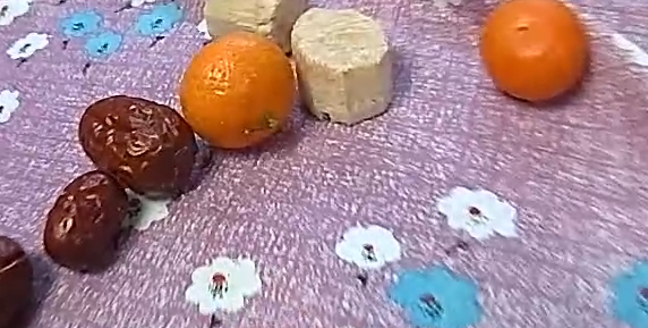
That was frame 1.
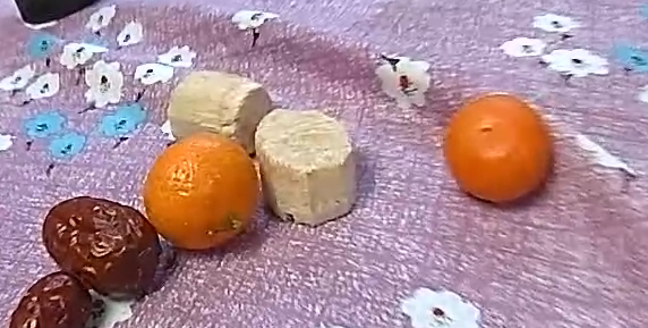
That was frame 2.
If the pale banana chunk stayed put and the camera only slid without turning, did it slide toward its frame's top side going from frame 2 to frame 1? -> no
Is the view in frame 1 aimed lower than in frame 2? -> yes
